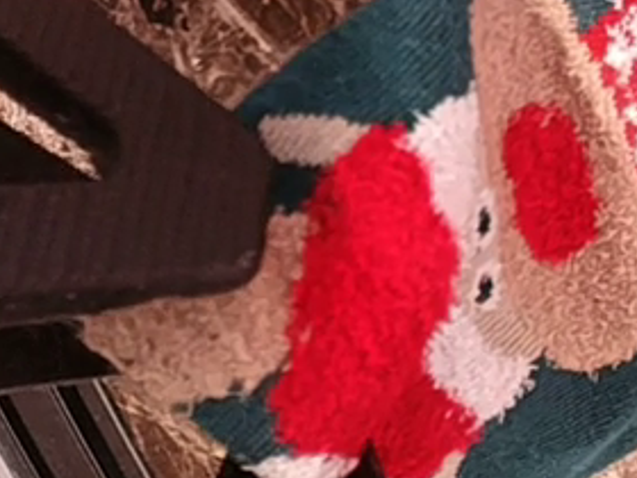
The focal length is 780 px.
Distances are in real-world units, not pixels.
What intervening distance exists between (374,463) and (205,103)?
0.037 m

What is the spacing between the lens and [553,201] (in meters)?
0.093

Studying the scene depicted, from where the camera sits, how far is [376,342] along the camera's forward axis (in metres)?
0.072

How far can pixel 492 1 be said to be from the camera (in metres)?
0.085

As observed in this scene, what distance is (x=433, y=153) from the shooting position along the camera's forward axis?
0.076 meters

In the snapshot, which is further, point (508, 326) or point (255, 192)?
point (508, 326)

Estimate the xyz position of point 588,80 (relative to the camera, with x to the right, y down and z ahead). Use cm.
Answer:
(3.4, -1.9, 9.2)

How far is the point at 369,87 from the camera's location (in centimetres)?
7.5

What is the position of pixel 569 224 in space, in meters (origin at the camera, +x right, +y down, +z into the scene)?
(0.032, -0.002, 0.095)

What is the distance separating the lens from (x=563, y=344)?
100 mm

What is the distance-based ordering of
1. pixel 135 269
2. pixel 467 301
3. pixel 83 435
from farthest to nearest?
pixel 83 435 > pixel 467 301 > pixel 135 269

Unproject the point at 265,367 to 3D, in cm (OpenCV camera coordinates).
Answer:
(-0.5, 1.2, 7.0)

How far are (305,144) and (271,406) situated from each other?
25 mm

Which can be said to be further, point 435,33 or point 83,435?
point 83,435

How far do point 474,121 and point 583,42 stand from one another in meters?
0.022

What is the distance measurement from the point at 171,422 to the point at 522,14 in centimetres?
13.0

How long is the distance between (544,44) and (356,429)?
5.1 cm

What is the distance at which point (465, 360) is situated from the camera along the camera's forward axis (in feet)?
0.301

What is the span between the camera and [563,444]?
104 millimetres

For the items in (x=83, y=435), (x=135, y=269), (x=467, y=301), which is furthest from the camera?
(x=83, y=435)

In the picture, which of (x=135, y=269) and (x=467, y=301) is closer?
(x=135, y=269)

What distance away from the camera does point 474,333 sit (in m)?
0.092

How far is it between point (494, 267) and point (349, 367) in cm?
2.8
